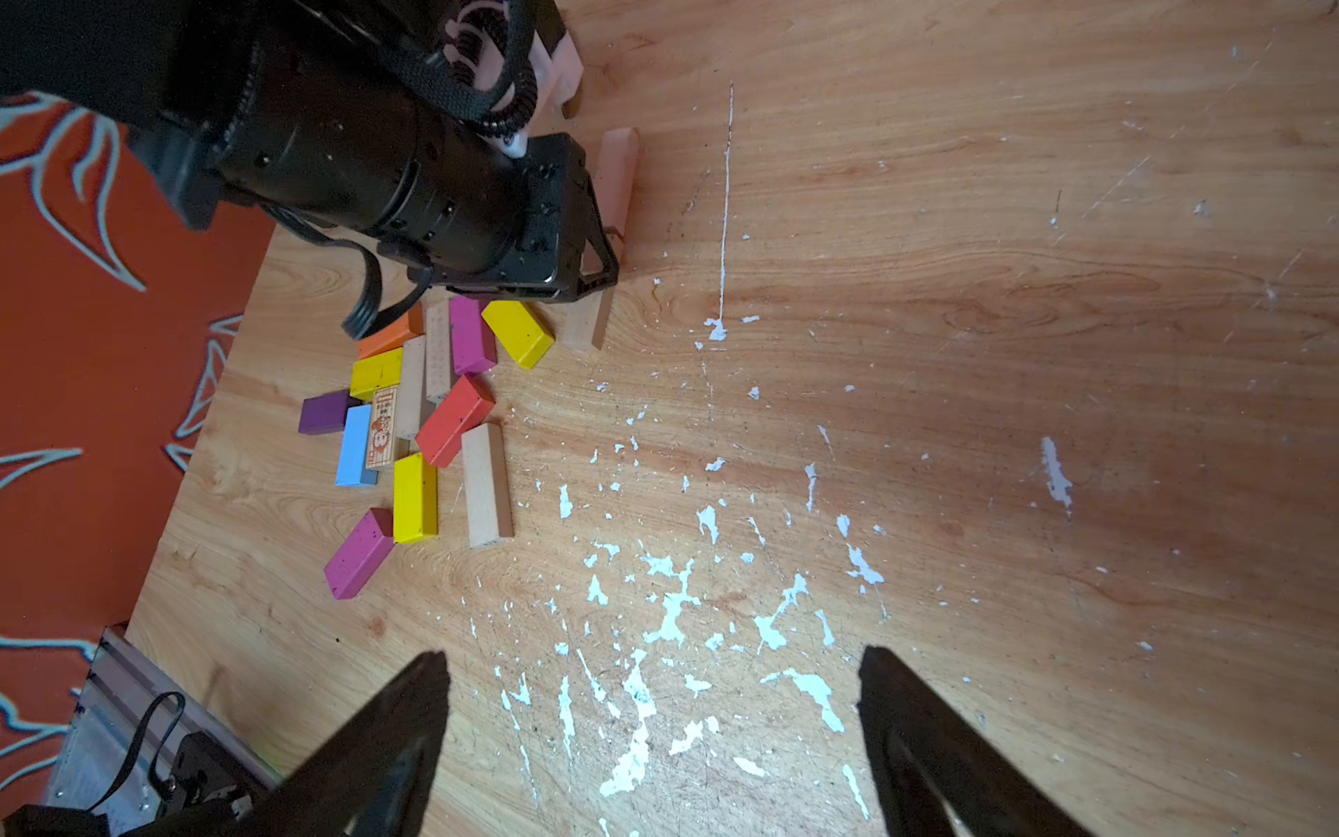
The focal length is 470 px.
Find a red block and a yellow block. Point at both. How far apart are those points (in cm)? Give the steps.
Red block: at (462, 411), depth ≈ 34.1 cm
Yellow block: at (415, 475), depth ≈ 34.6 cm
Gap in the image plane ≈ 5.7 cm
Depth gap = 34.6 − 34.1 = 0.5 cm
Total distance = √(gap in the image plane² + depth gap²) = √(5.7² + 0.5²) = 5.7 cm
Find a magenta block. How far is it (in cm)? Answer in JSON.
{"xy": [365, 550], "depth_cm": 34.7}
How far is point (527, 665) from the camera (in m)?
0.287
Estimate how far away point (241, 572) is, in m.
0.422
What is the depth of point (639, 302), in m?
0.318
